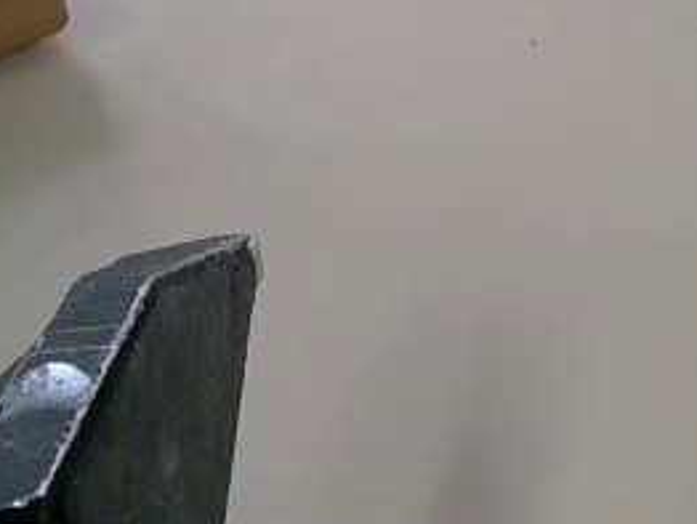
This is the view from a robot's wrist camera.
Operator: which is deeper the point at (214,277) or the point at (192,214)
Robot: the point at (192,214)
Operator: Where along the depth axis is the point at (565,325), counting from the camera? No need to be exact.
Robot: around 15 centimetres
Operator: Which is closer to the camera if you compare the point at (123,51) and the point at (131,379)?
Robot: the point at (131,379)
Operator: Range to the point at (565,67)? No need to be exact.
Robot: around 20 centimetres
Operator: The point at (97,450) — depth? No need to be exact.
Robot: around 7 centimetres
